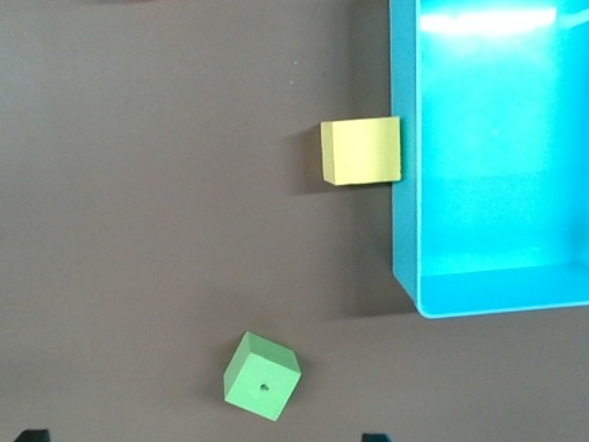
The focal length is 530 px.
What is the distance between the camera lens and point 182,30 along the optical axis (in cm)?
52.1

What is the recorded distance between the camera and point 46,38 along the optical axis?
0.503m

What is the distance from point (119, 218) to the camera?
21.32 inches

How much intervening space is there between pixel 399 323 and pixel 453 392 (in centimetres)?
11.5

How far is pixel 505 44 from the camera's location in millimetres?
569

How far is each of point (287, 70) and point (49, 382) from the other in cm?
42.9

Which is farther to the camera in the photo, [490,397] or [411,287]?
[490,397]

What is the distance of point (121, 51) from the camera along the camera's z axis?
0.515 meters

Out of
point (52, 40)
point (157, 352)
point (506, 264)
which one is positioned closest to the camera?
point (52, 40)

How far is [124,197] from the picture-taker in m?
0.539

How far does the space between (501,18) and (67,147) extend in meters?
0.459

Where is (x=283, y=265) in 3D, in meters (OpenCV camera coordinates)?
(-0.013, 0.050, 0.576)

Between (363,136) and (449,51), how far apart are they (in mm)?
145

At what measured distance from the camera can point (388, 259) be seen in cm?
59.2

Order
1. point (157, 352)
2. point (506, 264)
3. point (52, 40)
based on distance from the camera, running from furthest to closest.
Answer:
point (506, 264)
point (157, 352)
point (52, 40)

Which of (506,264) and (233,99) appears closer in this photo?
(233,99)

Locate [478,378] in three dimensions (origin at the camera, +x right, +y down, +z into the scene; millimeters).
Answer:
(216, 188, 633)

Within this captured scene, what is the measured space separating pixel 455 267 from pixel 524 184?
11.5 cm

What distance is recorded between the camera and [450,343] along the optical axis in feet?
2.032

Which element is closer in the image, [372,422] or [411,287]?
[411,287]

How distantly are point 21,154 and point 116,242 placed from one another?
0.429 feet

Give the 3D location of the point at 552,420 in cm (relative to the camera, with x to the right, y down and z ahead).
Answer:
(31.5, 24.5, 65.6)

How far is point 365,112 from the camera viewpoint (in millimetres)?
561
